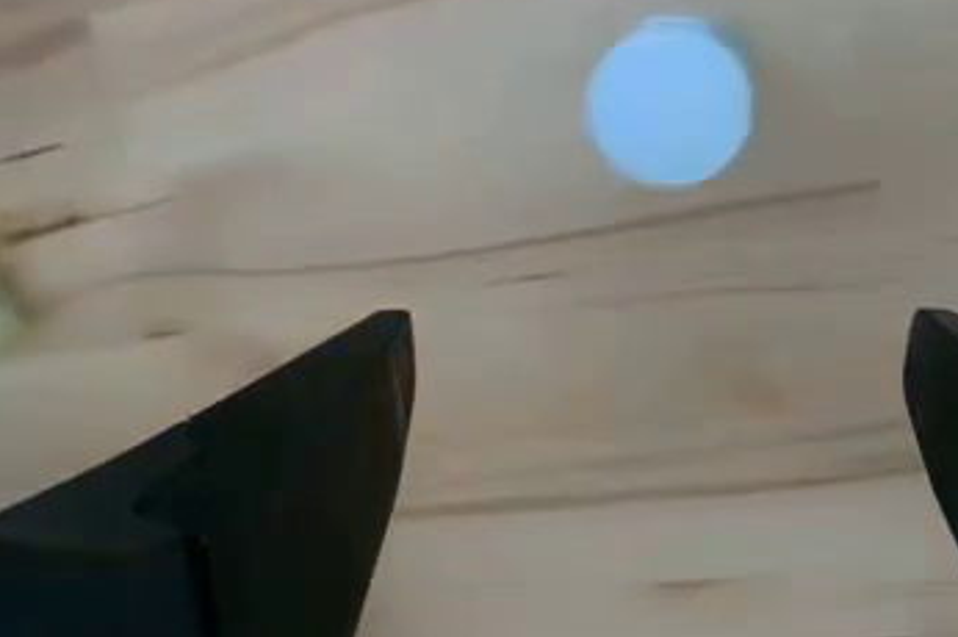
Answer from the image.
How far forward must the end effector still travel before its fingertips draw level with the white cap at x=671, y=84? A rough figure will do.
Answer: 5 cm.
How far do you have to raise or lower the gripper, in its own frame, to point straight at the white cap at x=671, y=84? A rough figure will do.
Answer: 2 cm up.
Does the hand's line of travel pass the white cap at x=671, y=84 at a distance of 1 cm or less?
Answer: No.
